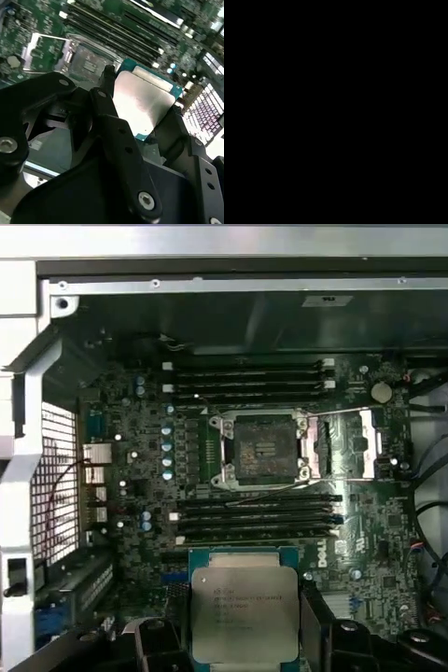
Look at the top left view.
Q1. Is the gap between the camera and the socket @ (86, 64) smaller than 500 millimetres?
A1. yep

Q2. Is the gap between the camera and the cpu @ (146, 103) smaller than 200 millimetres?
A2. yep

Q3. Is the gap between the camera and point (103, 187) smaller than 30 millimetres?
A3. nope

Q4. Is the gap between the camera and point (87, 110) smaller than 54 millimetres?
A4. nope

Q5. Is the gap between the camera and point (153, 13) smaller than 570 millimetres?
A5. yep

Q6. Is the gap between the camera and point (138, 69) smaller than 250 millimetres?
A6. yep

